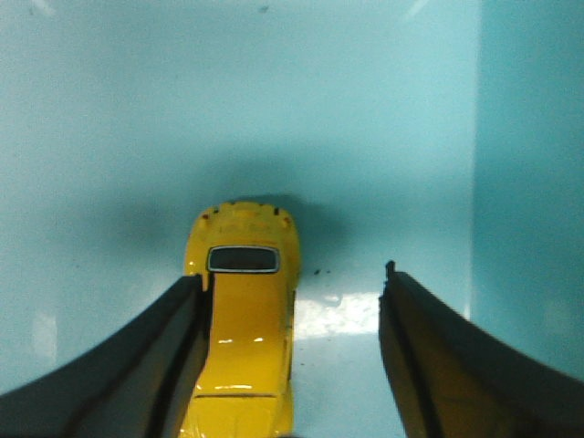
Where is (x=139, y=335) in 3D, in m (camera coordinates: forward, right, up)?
(0.084, -0.029, -0.026)

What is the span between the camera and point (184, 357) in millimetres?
100

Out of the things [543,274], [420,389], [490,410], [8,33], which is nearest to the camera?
[490,410]

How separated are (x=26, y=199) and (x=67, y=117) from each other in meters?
0.039

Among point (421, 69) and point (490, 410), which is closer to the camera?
point (490, 410)

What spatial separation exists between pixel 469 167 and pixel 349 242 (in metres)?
0.065

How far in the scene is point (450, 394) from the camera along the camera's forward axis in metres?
0.080

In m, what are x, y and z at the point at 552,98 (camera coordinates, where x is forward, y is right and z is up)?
(0.157, 0.091, 0.035)

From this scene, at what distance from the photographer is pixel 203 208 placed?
7.73 inches

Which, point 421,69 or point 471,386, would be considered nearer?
point 471,386

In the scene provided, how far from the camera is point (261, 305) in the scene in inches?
6.36

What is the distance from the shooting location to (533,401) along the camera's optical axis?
63 mm

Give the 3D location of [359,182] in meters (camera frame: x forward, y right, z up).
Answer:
(0.202, 0.030, 0.007)

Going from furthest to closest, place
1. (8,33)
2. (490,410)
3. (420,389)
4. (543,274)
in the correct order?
(8,33), (543,274), (420,389), (490,410)

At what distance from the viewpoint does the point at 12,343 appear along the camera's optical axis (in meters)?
0.192

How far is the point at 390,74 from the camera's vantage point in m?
0.201

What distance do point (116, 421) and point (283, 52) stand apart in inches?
6.41

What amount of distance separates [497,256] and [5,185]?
0.687ft

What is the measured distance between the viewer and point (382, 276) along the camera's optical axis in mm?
204

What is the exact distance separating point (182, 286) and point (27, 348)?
128 millimetres

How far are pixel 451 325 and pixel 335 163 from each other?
121 millimetres

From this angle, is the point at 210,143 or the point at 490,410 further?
the point at 210,143

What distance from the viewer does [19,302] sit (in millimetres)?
192
